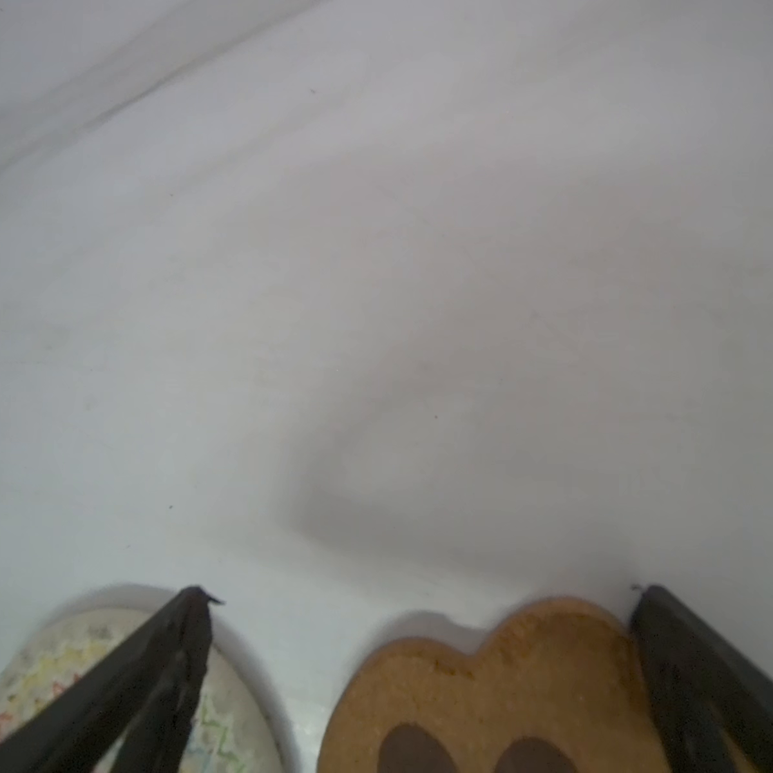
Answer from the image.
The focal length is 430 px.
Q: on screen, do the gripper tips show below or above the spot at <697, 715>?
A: above
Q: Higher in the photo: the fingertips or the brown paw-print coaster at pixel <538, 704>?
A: the fingertips
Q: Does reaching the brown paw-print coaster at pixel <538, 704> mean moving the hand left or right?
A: right
